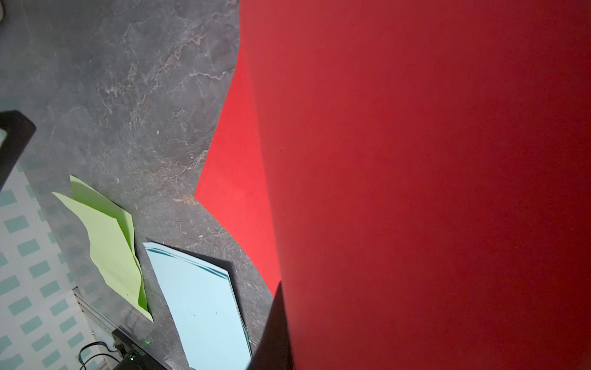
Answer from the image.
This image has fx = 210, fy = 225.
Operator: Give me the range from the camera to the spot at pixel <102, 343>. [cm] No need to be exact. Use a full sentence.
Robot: From the lens, the spot at pixel <102, 343> is about 58 centimetres away.
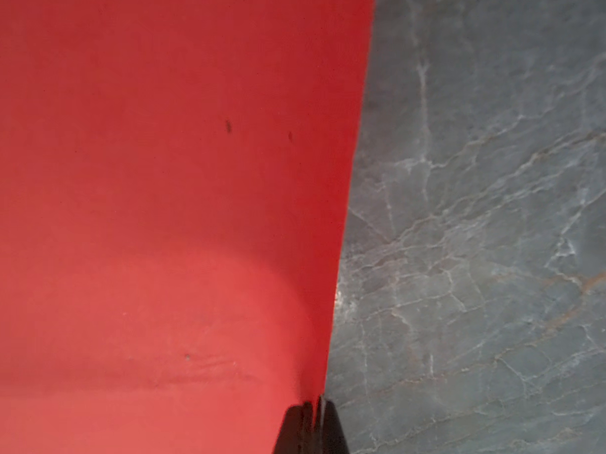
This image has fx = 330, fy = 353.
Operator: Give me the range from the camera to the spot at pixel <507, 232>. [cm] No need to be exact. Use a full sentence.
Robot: From the lens, the spot at pixel <507, 232> is about 10 centimetres away.
